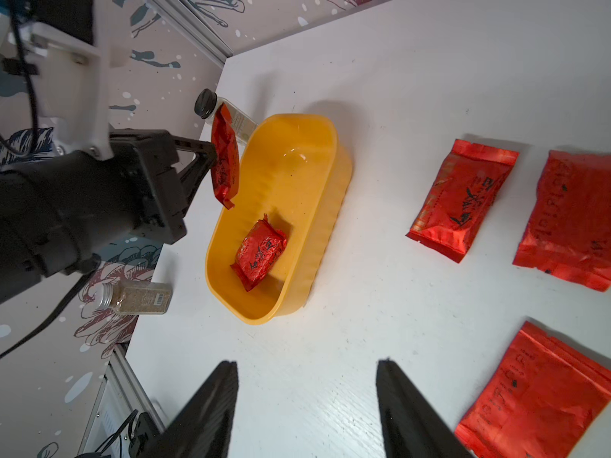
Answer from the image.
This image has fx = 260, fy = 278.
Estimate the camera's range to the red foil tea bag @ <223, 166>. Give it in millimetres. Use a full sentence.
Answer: From where the picture was taken, the red foil tea bag @ <223, 166> is about 259 mm away.
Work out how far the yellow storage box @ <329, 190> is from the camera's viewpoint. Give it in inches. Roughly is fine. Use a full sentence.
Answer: From where the picture was taken, the yellow storage box @ <329, 190> is about 12 in away.
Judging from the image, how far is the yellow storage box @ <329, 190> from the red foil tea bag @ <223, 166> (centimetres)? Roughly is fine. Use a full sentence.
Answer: Measured point to point, the yellow storage box @ <329, 190> and the red foil tea bag @ <223, 166> are 12 cm apart.
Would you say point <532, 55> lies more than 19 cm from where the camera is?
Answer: yes
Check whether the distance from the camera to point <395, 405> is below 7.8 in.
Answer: yes
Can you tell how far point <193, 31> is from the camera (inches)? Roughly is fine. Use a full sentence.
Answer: Point <193, 31> has a depth from the camera of 23 in.
